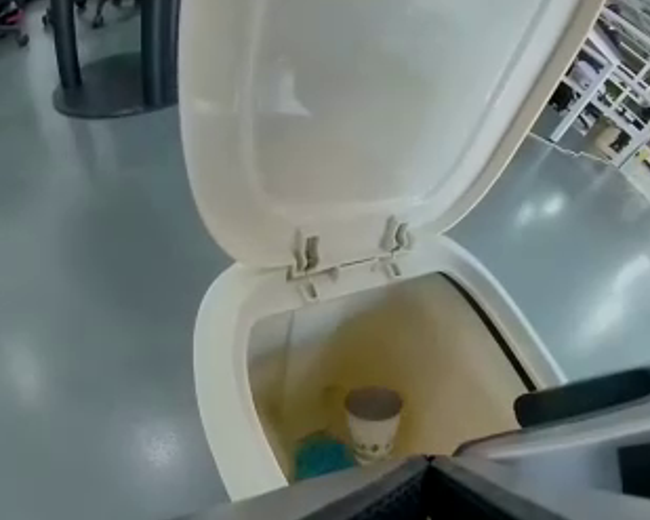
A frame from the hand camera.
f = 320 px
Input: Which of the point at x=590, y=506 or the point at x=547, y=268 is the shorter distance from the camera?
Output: point at x=590, y=506
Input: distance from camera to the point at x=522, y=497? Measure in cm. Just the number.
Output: 5.6
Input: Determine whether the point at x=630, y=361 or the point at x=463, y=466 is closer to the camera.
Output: point at x=463, y=466
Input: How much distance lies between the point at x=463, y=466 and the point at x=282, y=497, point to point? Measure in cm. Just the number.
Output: 5.6
